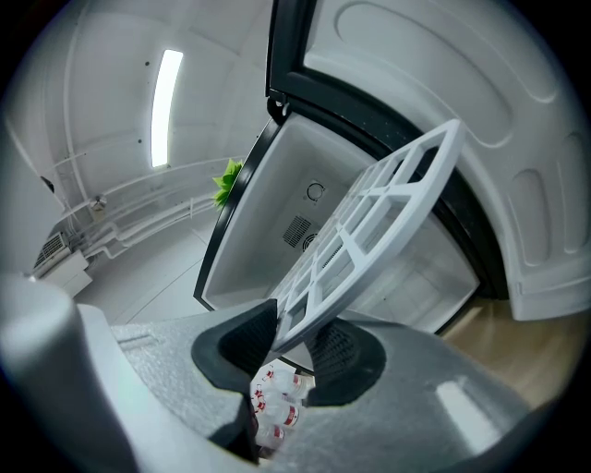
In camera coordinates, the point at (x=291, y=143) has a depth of 18.7 cm.
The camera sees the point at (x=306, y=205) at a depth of 34.2 cm.
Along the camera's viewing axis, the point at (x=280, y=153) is 18.7 cm out.
